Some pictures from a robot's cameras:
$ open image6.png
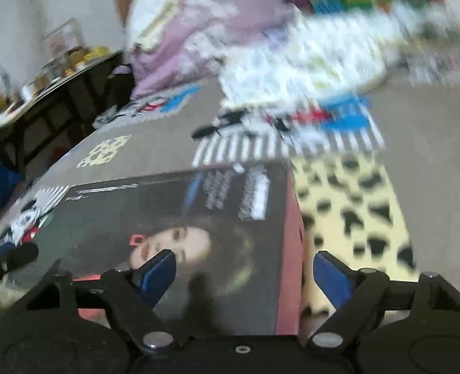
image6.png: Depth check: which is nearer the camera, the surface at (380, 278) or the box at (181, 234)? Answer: the surface at (380, 278)
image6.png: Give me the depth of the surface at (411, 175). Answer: 34 centimetres
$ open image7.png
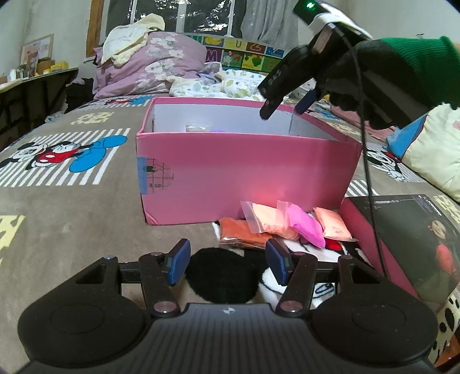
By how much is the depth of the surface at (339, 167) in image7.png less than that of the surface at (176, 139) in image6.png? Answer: 40 centimetres
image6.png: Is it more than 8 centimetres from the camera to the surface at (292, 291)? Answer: yes
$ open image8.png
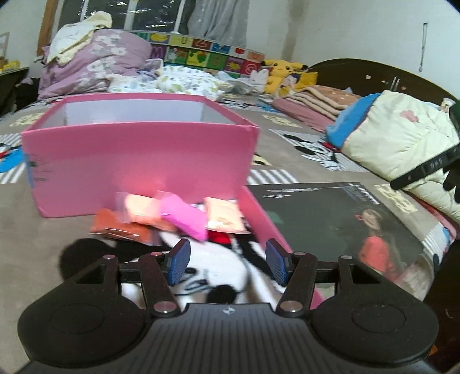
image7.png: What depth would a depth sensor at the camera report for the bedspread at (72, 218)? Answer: 21 centimetres
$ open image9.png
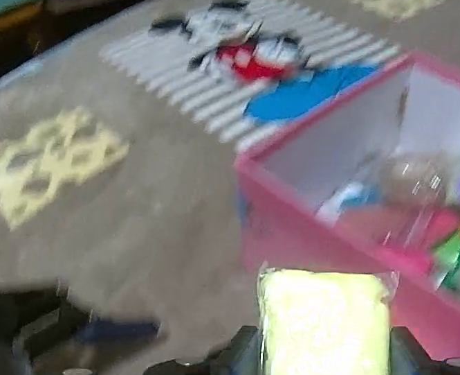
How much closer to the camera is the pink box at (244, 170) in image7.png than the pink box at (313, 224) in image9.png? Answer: 6 centimetres
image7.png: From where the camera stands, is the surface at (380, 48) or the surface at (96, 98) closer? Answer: the surface at (380, 48)
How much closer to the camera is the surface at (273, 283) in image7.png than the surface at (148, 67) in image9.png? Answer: 45 centimetres
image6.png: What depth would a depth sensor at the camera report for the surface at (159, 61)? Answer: 107 centimetres
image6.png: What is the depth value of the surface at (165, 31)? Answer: 102 centimetres
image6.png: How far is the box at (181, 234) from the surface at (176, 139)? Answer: 47 centimetres
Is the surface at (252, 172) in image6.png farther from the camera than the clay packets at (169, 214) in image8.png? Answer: yes
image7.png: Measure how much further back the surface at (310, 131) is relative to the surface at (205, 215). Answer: 12 centimetres
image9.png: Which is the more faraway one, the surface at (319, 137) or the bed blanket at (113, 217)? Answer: the bed blanket at (113, 217)
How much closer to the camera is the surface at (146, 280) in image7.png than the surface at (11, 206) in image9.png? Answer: 39 centimetres
